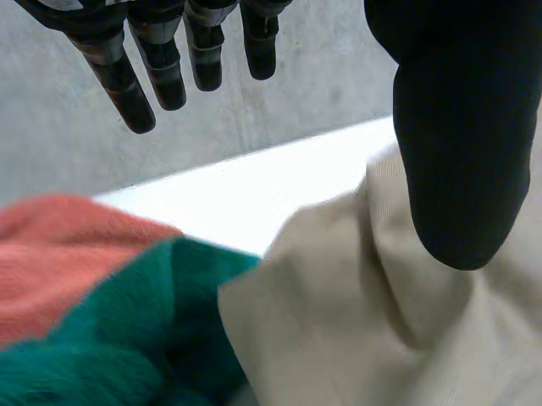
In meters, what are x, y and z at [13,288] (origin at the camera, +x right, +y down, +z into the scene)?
(-0.153, 0.049, 0.195)

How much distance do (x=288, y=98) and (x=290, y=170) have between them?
154 millimetres

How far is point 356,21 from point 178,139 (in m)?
0.425

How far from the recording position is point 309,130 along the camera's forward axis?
704mm

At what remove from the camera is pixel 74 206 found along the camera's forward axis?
243 millimetres

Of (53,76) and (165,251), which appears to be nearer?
(165,251)

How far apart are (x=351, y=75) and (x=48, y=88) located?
1.809 ft

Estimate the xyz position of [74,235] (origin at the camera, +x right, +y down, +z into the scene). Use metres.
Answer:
(-0.143, 0.021, 0.238)

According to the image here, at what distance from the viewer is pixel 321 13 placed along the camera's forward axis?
626 millimetres

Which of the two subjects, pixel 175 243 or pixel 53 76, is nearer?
pixel 175 243

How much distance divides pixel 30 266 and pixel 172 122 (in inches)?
16.93

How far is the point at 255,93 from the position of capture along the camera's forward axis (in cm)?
63.2

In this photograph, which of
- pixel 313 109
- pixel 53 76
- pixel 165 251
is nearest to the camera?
pixel 165 251

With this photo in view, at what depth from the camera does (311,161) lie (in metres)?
0.638

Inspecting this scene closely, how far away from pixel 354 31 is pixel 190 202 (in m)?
0.473

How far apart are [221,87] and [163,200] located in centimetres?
23.1

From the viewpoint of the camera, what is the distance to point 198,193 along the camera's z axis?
562 millimetres

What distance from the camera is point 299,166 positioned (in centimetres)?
62.7

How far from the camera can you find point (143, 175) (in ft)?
1.982

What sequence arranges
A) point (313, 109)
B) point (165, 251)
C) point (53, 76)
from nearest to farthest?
point (165, 251)
point (53, 76)
point (313, 109)

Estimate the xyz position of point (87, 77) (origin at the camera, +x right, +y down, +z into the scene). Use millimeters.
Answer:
(-290, -203, 519)

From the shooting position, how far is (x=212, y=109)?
0.612 metres
